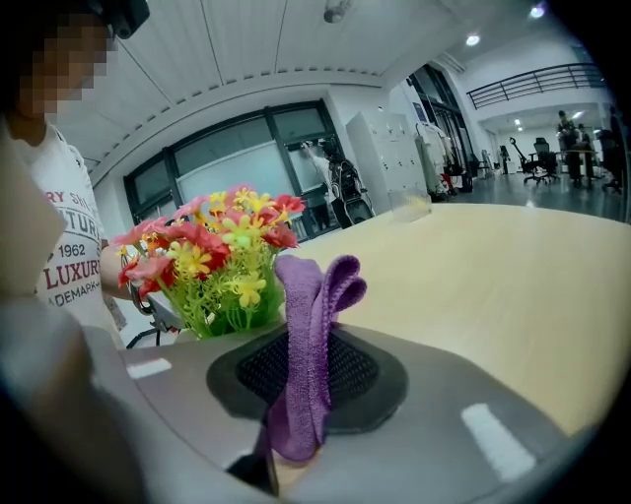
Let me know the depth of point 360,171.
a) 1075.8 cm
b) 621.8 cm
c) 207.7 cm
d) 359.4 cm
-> c
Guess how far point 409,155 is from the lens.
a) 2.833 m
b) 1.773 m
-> b
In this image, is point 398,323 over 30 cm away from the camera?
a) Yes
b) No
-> b
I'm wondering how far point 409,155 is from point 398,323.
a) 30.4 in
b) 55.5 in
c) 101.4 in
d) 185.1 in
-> c
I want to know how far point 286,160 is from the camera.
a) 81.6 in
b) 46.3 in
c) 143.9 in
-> a
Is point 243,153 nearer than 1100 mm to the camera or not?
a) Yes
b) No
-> b
